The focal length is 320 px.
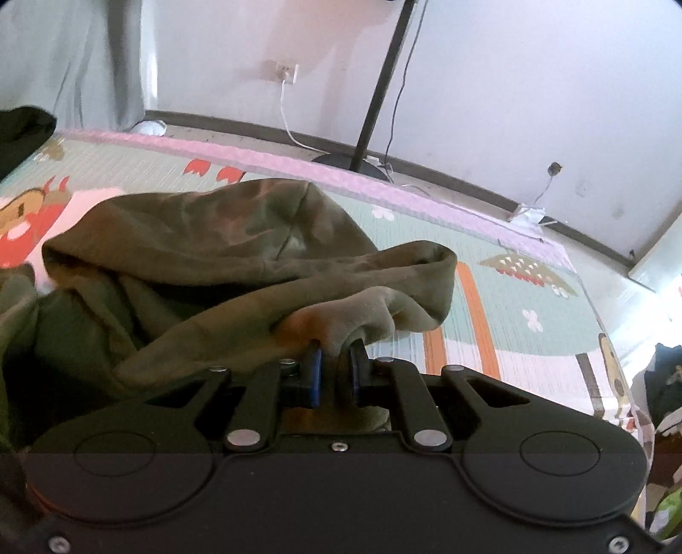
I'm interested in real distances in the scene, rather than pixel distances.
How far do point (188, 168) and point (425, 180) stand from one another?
1.168 meters

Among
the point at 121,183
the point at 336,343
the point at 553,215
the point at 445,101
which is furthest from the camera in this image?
the point at 553,215

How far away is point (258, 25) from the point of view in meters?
0.872

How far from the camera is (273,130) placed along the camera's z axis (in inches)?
46.88

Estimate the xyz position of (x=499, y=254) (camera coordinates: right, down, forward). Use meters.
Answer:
(0.212, -0.031, 0.402)

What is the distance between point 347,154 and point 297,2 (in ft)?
2.151

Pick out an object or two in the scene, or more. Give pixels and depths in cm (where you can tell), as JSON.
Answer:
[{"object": "mat", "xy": [533, 289], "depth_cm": 37.5}, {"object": "hoodie", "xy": [205, 256]}]

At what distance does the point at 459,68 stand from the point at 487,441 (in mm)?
1270

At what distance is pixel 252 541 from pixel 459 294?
32.0cm

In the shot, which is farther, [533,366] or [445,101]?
[445,101]

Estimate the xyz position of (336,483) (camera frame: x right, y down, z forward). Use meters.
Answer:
(-0.001, 0.035, 0.046)

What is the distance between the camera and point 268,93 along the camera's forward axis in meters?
1.084

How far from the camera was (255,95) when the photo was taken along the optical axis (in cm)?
108.6

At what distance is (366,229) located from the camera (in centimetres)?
35.1

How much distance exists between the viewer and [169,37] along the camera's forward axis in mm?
862

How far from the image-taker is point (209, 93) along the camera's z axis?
107.4 cm

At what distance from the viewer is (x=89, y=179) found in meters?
0.283

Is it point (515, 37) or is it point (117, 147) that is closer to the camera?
point (117, 147)
